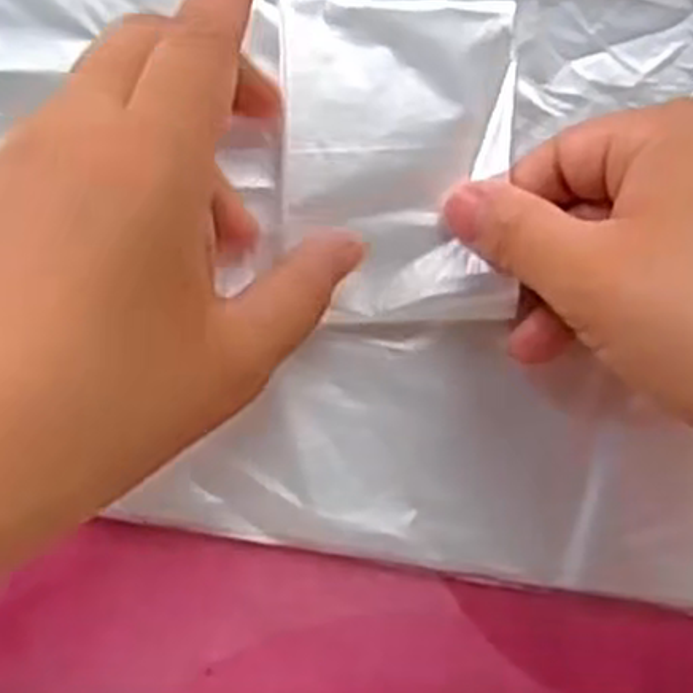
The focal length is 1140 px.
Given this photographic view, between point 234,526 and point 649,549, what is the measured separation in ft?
0.38

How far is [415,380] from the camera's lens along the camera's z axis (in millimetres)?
313

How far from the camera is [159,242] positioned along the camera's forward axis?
0.23 metres

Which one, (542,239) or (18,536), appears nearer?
(18,536)

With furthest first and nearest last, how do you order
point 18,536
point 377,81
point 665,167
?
point 377,81, point 665,167, point 18,536

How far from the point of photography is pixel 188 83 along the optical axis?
0.24 m

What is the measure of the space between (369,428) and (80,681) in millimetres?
104

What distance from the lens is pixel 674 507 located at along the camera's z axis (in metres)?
0.32

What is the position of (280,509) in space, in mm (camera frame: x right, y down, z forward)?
(-18, 44, 309)

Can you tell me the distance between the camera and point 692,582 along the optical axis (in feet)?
1.06

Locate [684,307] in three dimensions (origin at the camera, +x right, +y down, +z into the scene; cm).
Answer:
(7.3, -0.8, 24.4)

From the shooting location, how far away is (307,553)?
0.31 meters

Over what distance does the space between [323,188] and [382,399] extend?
0.195ft

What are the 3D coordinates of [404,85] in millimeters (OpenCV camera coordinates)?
(15, -68, 298)

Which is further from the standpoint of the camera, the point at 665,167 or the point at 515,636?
the point at 515,636

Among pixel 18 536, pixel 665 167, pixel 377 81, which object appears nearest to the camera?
pixel 18 536

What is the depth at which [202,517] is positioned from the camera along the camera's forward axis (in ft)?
1.01

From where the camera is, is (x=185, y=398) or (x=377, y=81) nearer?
(x=185, y=398)

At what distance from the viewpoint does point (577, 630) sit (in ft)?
1.05

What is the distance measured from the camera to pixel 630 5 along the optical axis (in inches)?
12.28

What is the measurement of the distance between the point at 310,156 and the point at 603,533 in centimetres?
13.2

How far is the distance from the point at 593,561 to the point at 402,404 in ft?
0.23

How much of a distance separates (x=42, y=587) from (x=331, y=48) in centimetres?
16.1
